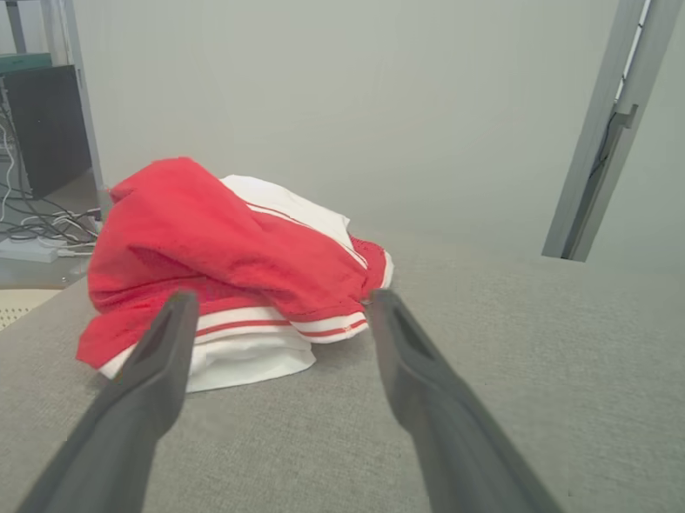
[INFO] pixel x=513, y=427 camera distance: 24.9 centimeters
[INFO] viewer distance to pixel x=313, y=96: 73.5 centimeters
[INFO] pixel x=291, y=272 depth: 26.3 centimeters
[INFO] pixel x=332, y=363-pixel x=283, y=122 closer to camera: Pixel x=332, y=363
[INFO] viewer distance to pixel x=608, y=436: 25.0 centimeters
[INFO] pixel x=88, y=66 distance to camera: 81.9 centimeters
